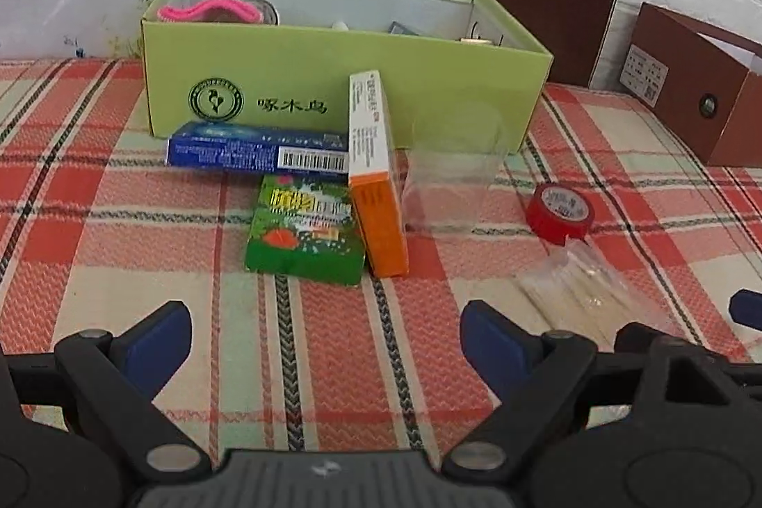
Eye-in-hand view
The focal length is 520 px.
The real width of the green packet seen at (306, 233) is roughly 6 centimetres.
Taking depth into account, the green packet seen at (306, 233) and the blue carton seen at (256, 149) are 6 centimetres apart.
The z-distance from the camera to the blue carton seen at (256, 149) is 29 centimetres.
